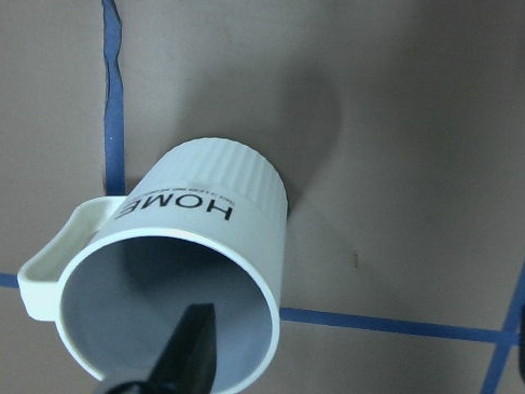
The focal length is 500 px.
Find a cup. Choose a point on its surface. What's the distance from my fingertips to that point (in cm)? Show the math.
Where the fingertips would meet: at (363, 316), depth: about 16.0 cm
Cup: at (196, 234), depth: about 17.6 cm
Ahead = object depth - fingertip depth = 17.6 - 16.0 = 1.6 cm
Right of the fingertips: about -5.8 cm
Down from the fingertips: about -2.3 cm
Total distance = sqrt(ahead^2 + right^2 + down^2) = sqrt(1.6^2 + (-5.8)^2 + (-2.3)^2) = 6.4 cm
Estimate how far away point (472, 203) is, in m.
0.280
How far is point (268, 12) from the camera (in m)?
0.242
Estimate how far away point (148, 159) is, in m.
0.270
